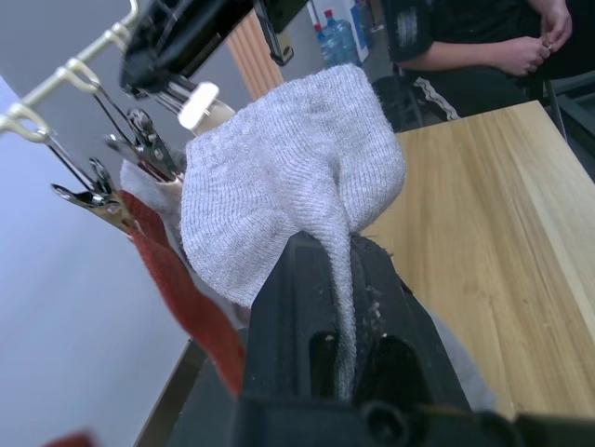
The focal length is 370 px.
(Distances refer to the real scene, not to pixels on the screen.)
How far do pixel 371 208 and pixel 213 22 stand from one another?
4.47 inches

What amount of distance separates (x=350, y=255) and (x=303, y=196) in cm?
2.3

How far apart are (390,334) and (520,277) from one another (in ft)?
1.090

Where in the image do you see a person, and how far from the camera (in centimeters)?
[484, 36], 89.8 centimeters

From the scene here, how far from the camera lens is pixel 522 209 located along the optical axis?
0.389 metres

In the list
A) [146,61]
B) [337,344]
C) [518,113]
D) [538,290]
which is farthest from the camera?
[518,113]

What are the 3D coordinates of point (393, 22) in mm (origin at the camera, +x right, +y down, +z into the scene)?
(240, -487, 888)

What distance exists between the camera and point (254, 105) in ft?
0.385

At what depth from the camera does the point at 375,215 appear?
0.331 feet

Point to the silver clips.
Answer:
(139, 130)

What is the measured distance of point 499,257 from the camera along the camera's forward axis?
36.1 centimetres

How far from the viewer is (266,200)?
0.353 ft

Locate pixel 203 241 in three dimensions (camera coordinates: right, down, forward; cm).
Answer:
(-2.7, 0.6, 10.6)

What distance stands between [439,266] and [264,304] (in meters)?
0.356

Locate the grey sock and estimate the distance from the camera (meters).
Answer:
[279,176], 0.104 meters

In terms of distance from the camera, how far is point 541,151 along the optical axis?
1.419 ft

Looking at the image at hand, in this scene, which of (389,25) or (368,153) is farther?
(389,25)

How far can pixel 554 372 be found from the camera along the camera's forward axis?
0.266 meters

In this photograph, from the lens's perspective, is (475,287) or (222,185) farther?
(475,287)

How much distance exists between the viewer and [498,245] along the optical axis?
371 mm
